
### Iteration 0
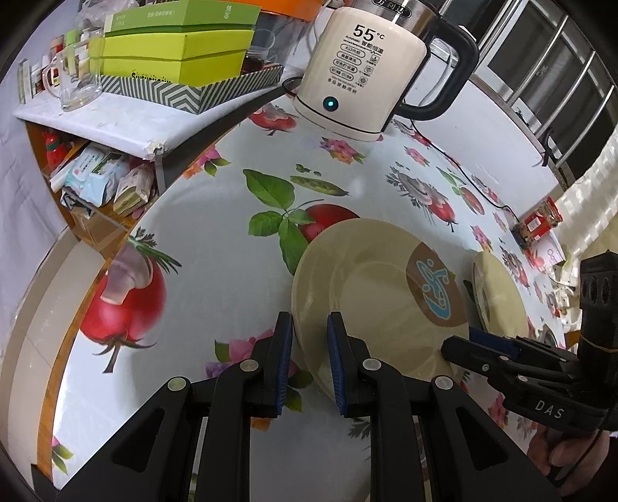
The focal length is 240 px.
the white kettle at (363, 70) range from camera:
20.8 centimetres
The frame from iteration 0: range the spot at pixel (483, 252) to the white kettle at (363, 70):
26.0 centimetres
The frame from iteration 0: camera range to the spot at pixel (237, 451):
4.3 centimetres

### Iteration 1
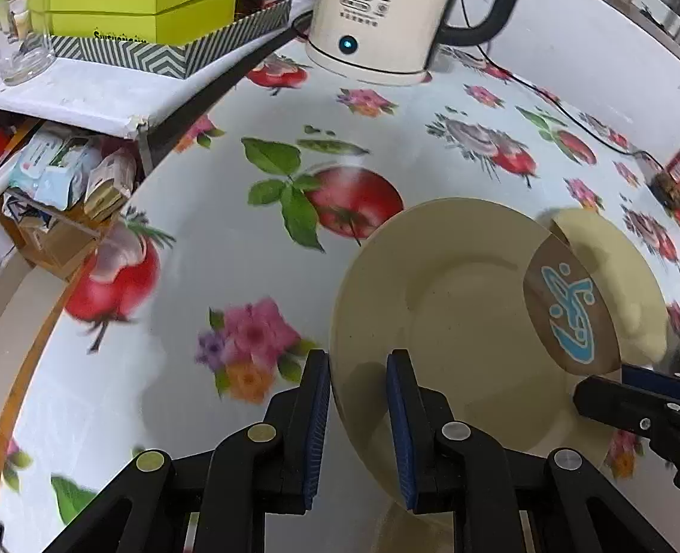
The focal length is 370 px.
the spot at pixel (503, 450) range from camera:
6.8 centimetres

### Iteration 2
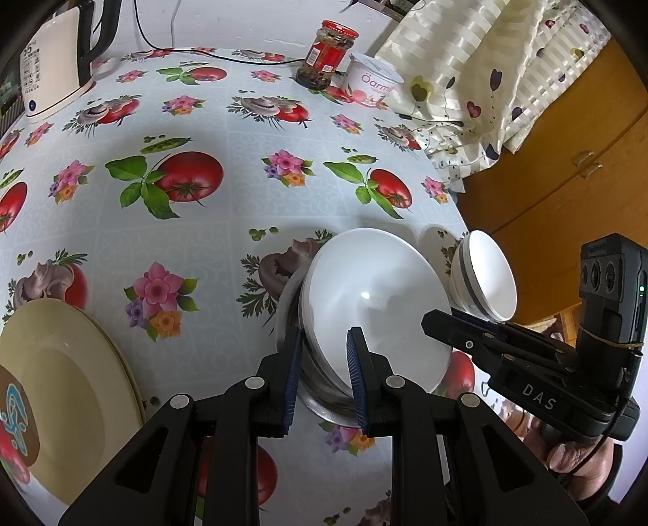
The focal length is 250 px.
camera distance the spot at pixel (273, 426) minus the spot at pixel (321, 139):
-22.8 centimetres
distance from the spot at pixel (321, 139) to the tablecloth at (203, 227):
19.9 centimetres

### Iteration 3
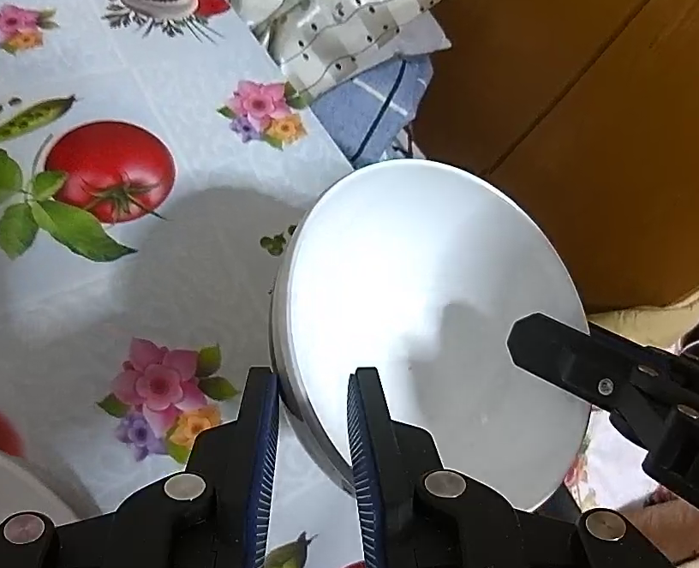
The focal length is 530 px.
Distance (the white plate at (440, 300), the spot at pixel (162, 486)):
13.2 centimetres
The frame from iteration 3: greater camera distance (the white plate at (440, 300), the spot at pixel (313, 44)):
The spot at pixel (313, 44)
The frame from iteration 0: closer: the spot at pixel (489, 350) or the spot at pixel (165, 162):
The spot at pixel (489, 350)
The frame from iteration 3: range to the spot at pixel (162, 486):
7.9 centimetres
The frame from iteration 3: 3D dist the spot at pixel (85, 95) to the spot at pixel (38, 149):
4.8 centimetres
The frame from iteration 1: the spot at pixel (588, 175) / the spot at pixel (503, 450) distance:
41.1 centimetres
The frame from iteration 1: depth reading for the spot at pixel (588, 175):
34.9 centimetres
